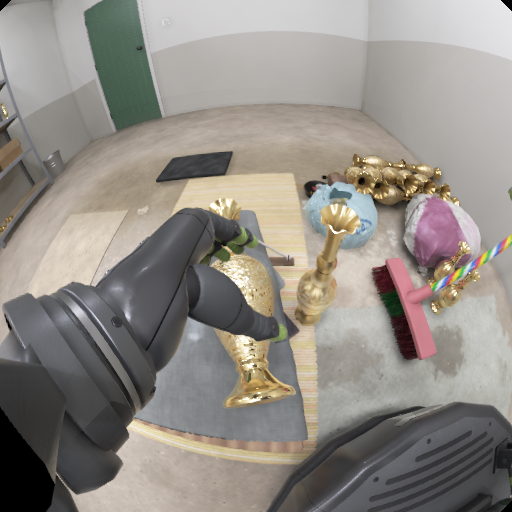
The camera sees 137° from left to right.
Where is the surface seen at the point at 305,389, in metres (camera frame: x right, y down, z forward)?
(0.116, 0.312, 0.423)

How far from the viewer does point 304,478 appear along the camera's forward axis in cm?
20.9

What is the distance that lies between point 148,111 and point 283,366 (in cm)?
301.8

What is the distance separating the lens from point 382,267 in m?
0.55

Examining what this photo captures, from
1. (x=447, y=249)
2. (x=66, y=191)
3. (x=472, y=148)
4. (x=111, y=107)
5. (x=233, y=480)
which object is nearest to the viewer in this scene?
(x=233, y=480)

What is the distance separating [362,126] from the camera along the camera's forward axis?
4.868 feet

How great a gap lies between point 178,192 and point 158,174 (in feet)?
0.99

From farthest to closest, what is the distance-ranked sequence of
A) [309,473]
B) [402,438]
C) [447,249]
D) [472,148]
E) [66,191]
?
[66,191] > [472,148] > [447,249] > [309,473] > [402,438]

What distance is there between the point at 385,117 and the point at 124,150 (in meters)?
2.43

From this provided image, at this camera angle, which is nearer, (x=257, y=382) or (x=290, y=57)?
(x=257, y=382)

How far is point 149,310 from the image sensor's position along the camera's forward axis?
6.9 centimetres

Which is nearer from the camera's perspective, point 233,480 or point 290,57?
point 233,480

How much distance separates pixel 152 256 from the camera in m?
0.09

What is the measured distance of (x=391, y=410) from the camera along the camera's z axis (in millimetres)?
354

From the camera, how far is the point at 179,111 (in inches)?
82.53

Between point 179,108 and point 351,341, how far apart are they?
2.83 meters

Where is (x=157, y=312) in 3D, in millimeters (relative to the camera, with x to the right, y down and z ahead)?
(-36, 21, 71)

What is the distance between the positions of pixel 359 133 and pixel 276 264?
1.44 meters

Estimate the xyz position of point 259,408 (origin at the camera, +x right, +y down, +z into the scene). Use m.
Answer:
(0.007, 0.295, 0.341)

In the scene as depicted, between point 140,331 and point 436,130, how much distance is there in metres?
1.65

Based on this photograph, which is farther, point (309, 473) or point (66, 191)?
point (66, 191)

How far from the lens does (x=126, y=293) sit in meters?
0.07

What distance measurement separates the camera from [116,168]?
1278 mm
